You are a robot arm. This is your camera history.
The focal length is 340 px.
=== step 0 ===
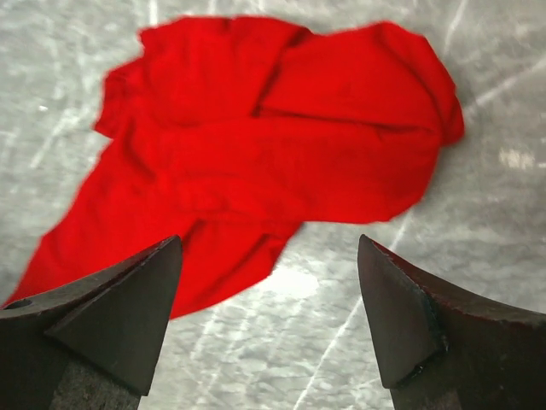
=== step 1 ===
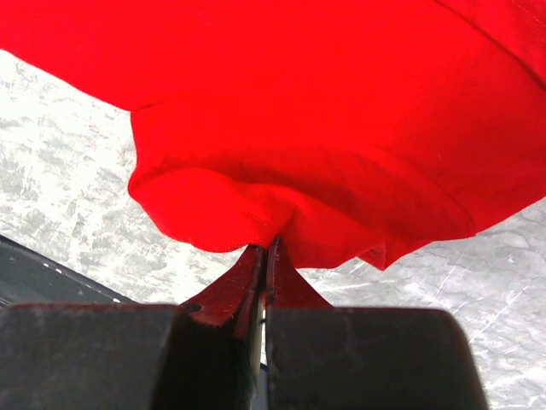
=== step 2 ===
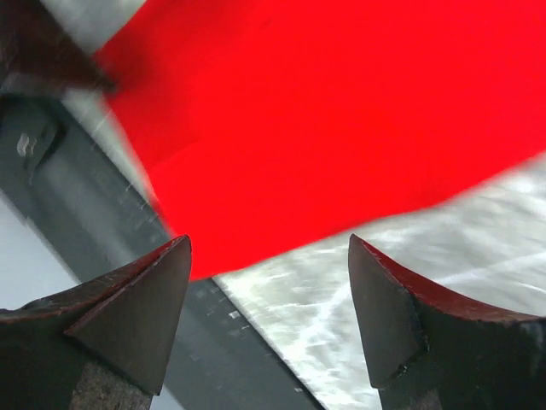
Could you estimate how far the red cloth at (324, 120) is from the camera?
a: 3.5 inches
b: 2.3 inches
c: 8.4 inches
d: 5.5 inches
c: 8.4 inches
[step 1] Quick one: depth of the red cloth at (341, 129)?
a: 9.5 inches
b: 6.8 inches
b: 6.8 inches
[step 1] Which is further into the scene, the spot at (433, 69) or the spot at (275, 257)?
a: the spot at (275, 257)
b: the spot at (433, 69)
b: the spot at (433, 69)
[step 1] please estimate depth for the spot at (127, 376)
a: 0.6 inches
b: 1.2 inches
b: 1.2 inches
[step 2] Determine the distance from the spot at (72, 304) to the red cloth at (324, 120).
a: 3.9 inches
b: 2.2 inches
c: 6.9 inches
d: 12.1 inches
c: 6.9 inches
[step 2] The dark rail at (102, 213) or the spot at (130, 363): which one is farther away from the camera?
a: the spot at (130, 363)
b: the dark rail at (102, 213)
b: the dark rail at (102, 213)
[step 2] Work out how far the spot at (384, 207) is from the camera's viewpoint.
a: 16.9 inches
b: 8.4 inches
b: 8.4 inches
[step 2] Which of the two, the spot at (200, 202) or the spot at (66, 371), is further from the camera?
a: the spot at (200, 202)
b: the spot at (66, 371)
a: the spot at (200, 202)
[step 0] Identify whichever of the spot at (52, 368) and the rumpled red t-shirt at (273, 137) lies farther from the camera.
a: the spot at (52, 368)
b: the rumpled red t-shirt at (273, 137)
b: the rumpled red t-shirt at (273, 137)
